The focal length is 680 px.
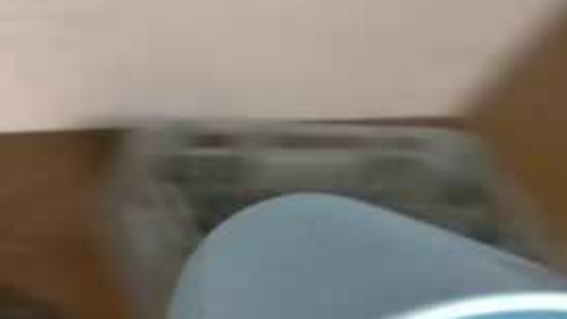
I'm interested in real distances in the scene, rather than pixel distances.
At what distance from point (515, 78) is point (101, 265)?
2.404 feet

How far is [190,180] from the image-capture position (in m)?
0.66

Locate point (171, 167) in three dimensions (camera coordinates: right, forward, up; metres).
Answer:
(-0.107, 0.636, -0.008)

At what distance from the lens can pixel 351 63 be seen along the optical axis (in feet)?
2.84

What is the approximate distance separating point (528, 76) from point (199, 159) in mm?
607

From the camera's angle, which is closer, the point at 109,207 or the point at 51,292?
the point at 51,292

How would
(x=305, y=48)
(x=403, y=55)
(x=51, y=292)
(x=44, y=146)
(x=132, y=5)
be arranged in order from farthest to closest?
1. (x=403, y=55)
2. (x=305, y=48)
3. (x=44, y=146)
4. (x=132, y=5)
5. (x=51, y=292)

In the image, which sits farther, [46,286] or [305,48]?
[305,48]

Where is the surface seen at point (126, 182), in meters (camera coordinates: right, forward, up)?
(-0.140, 0.590, -0.020)

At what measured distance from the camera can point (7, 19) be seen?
20.67 inches

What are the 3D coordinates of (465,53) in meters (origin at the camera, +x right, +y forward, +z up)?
(0.243, 1.003, 0.144)

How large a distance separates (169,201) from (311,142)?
23.1 cm

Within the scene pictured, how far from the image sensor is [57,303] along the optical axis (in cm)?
53.5

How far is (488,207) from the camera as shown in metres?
0.87

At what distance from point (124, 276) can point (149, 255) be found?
0.05 meters

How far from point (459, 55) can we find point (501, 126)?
0.520 feet

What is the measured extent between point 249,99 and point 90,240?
288mm

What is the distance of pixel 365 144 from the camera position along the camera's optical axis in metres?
0.80

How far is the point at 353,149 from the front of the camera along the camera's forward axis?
79.1cm

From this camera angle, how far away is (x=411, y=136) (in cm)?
84.5

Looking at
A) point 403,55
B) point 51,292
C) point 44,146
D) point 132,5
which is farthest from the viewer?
point 403,55

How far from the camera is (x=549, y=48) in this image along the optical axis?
104.6 centimetres

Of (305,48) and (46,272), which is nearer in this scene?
(46,272)
